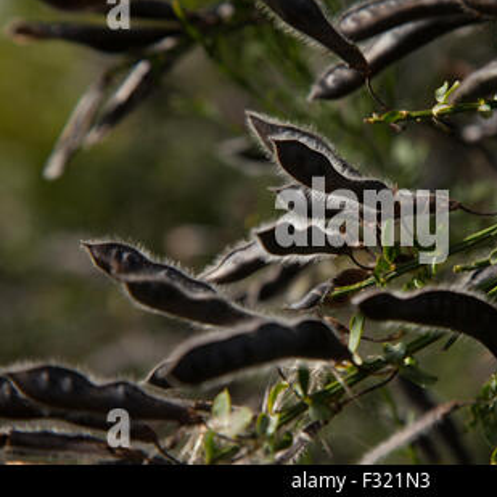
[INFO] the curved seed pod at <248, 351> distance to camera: 22.5 cm.
